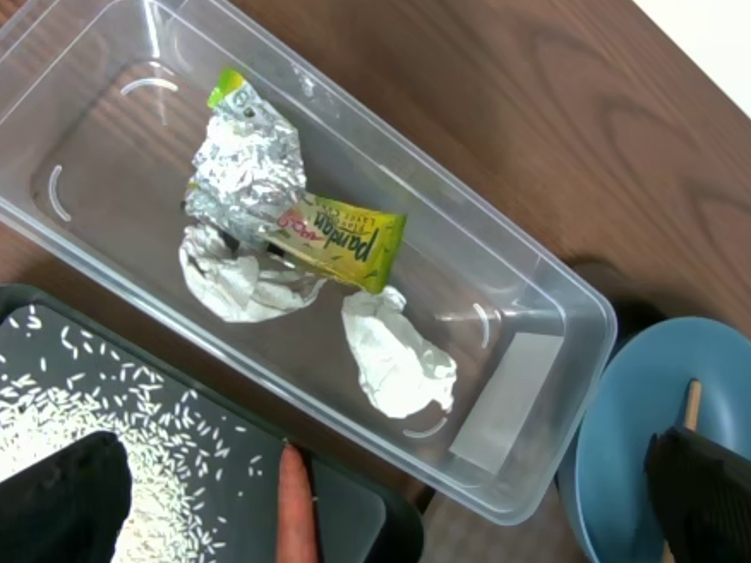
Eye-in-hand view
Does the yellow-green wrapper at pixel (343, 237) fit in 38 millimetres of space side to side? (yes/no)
no

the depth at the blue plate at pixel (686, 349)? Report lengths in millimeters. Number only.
416

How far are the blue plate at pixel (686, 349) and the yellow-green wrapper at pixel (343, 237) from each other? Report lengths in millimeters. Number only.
279

